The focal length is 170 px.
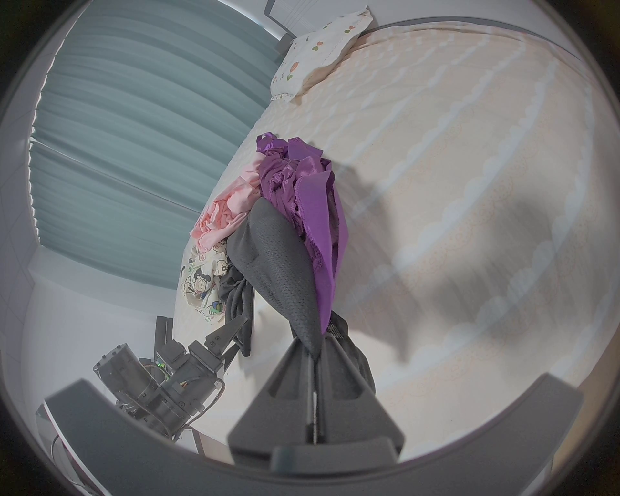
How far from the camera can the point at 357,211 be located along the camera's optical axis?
0.600 ft

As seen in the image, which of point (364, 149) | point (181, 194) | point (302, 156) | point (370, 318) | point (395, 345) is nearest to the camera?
point (395, 345)

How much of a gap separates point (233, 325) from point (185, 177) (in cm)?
167.8

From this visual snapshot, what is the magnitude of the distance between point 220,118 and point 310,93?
1112mm

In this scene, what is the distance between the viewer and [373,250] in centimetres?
15.7

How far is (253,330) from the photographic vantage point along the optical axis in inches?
10.13

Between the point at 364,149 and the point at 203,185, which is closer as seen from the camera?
the point at 364,149

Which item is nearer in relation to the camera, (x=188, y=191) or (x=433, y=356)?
(x=433, y=356)

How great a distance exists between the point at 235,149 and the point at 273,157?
1338 millimetres

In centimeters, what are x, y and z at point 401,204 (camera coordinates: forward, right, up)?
(14.8, 9.0, 4.3)

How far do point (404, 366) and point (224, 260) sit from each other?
30.4 cm

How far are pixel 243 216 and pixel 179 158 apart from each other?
4.945 ft

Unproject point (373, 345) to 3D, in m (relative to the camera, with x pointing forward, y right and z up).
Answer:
(0.128, 0.056, -0.084)

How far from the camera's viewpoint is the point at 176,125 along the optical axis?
0.930 meters

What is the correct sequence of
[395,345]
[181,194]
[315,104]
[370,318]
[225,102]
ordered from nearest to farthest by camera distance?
1. [395,345]
2. [370,318]
3. [315,104]
4. [225,102]
5. [181,194]

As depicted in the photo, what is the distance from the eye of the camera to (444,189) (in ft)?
0.396

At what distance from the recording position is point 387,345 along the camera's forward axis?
4.73 inches

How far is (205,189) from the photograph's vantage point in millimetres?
1433

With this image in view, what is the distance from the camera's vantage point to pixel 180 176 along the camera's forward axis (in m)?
1.238

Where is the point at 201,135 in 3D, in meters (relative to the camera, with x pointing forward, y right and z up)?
(1.081, -0.897, 0.946)

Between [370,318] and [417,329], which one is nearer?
[417,329]

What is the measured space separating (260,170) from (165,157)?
60.57 inches

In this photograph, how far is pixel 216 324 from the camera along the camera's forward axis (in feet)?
1.217
